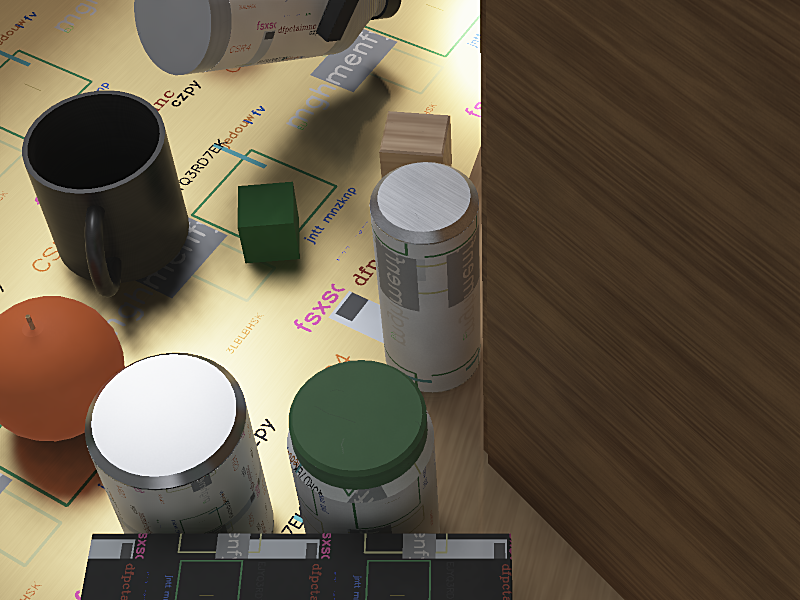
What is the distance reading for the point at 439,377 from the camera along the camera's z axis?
29.38 inches

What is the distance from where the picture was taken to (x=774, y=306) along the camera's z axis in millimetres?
446

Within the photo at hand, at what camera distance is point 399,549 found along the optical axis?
2.009ft

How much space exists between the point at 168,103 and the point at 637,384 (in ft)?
1.539

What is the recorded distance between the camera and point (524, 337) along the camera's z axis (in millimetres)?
613

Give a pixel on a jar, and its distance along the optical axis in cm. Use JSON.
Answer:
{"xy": [363, 452], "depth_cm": 60.8}

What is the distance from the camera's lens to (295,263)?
82.6cm

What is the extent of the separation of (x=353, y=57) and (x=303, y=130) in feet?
0.242

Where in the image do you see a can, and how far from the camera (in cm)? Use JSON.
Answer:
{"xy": [428, 273], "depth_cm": 67.6}

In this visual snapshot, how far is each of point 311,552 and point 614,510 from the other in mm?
139

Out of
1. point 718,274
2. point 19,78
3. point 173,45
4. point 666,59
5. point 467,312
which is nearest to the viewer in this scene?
point 666,59

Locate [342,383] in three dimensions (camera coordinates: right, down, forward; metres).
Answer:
(-0.026, 0.038, 0.631)

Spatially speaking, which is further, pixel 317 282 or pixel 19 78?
pixel 19 78

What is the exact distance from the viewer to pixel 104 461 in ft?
2.032

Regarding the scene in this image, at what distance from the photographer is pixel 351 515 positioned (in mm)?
625

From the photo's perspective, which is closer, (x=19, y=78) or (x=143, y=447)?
(x=143, y=447)

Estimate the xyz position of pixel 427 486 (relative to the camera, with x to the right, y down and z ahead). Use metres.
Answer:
(0.013, 0.086, 0.640)

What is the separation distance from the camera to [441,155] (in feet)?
2.674

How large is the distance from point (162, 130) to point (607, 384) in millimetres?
335
